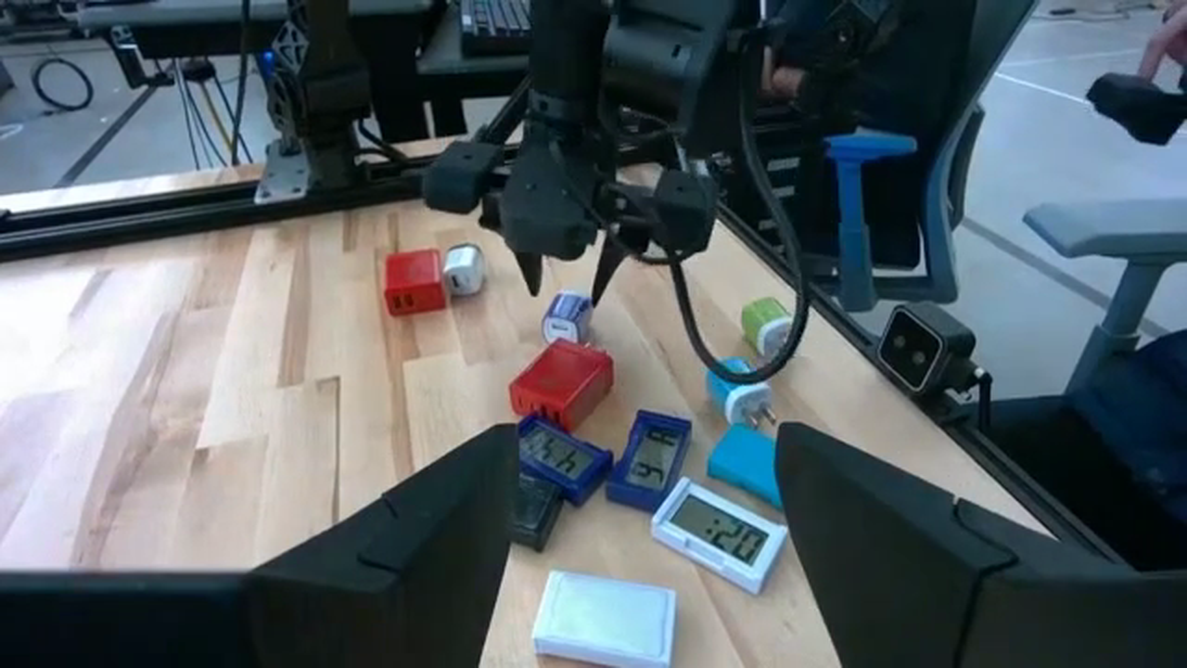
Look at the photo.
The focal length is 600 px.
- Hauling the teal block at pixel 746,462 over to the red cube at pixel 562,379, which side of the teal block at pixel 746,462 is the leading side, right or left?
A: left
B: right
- A
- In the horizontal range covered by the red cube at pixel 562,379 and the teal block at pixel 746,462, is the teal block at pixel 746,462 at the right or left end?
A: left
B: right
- B
